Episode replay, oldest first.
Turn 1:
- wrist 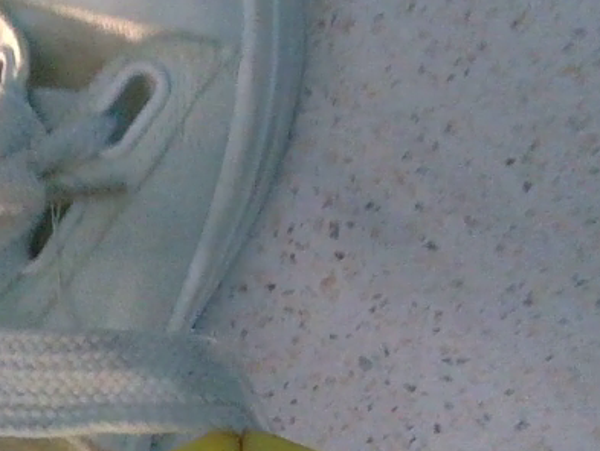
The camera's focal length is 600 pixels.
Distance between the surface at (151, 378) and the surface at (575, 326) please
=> Somewhere around 0.134 m.
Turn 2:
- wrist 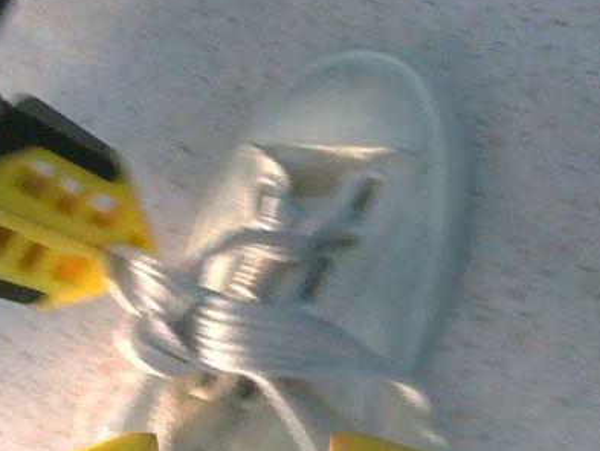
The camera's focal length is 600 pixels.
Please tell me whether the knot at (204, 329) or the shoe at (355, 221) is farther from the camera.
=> The shoe, by depth.
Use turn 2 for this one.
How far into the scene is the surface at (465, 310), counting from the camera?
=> Around 0.231 m.
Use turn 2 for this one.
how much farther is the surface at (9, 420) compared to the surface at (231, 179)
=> Depth difference is 0.044 m.
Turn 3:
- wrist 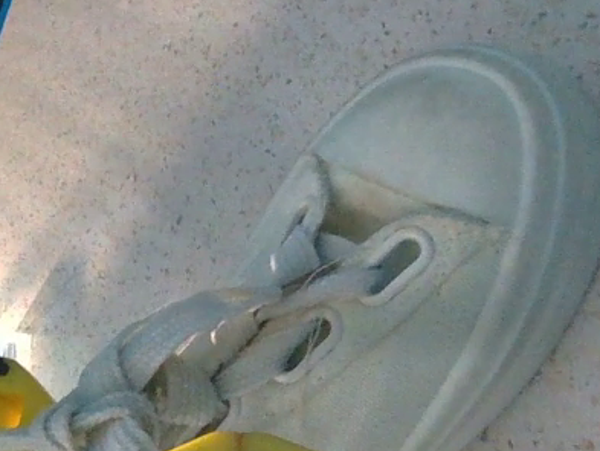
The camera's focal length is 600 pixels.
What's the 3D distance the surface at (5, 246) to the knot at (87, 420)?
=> My estimate is 0.378 m.
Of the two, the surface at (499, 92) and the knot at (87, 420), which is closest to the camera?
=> The knot at (87, 420), by the look of it.
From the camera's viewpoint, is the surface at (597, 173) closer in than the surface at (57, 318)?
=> yes
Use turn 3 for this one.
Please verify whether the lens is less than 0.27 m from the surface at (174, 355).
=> yes
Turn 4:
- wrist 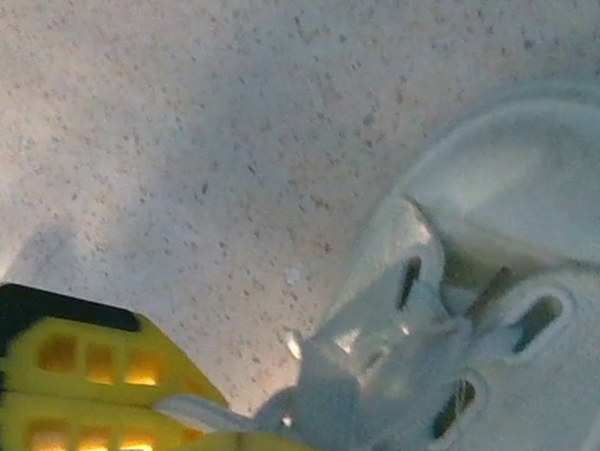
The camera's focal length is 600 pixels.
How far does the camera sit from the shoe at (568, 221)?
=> Somewhere near 0.161 m.
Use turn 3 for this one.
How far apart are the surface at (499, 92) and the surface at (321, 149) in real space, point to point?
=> approx 0.054 m
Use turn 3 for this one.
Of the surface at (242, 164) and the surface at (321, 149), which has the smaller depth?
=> The surface at (321, 149), I think.
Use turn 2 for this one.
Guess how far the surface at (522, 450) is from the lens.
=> Estimated at 0.213 m.
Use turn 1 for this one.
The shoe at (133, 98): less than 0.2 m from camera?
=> yes
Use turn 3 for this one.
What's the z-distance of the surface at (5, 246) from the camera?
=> It's roughly 0.459 m from the lens.
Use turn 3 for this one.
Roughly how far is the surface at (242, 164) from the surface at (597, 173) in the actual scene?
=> Around 0.162 m, point to point.
